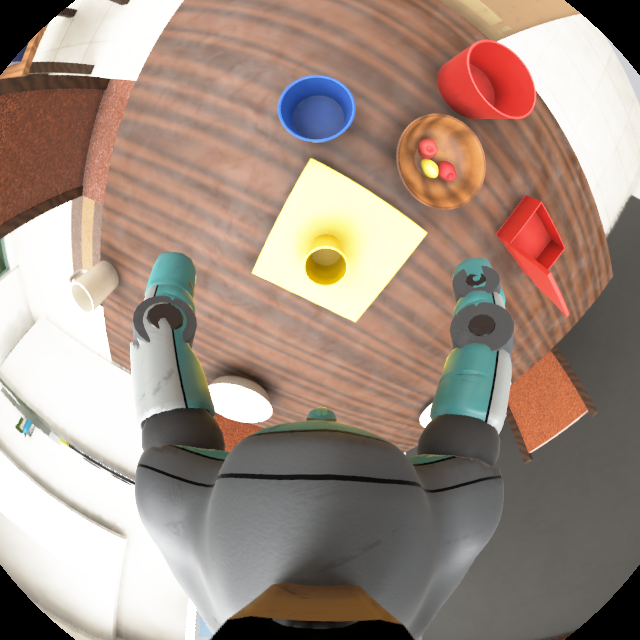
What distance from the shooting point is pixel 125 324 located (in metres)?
0.47

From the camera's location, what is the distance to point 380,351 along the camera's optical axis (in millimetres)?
499

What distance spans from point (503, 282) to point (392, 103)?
378mm

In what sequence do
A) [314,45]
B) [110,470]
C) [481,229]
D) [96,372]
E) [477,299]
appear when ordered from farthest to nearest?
[96,372], [110,470], [481,229], [314,45], [477,299]

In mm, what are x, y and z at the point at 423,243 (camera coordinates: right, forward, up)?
(165, 350, 122)

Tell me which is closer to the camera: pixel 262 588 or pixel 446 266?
pixel 262 588

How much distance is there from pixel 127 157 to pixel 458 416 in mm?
502

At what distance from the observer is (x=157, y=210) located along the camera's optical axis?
31.4cm

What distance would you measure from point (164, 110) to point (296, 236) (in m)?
0.30

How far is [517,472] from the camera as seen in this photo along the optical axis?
1.00 meters

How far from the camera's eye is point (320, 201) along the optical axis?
0.997ft

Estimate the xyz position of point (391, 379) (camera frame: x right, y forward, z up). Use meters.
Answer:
(0.173, 0.559, -0.144)

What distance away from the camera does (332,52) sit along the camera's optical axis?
0.18 m

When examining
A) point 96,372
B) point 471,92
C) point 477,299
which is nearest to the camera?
point 477,299

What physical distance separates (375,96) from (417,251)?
0.811ft

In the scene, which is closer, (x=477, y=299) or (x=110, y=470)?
(x=477, y=299)

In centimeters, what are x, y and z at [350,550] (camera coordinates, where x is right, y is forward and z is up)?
(0.4, 1.9, -2.7)

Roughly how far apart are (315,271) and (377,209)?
0.12 m

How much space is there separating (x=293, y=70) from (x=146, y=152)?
25.4cm

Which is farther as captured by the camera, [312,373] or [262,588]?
[312,373]

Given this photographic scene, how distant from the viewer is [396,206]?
1.041 feet

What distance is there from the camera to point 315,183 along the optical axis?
0.945 ft

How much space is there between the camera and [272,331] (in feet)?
1.54
